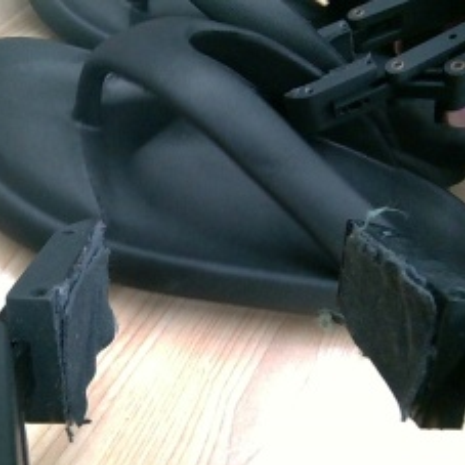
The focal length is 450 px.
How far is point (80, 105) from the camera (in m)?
0.178
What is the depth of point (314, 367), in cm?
19.6
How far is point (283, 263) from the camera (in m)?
0.174
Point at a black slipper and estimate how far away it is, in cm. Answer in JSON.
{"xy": [224, 197], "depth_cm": 18.1}
